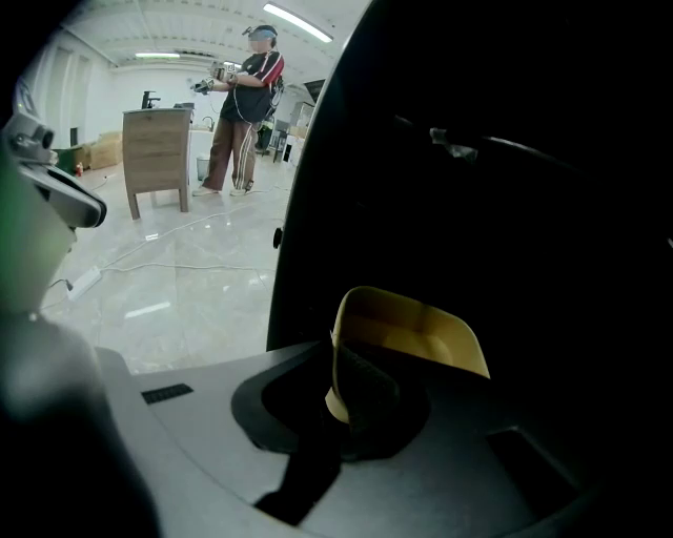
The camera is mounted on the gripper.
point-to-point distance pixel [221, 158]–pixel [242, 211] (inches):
28.3
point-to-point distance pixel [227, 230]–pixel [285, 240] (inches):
43.5
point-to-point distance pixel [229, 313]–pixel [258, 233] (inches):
25.5
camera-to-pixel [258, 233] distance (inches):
41.1
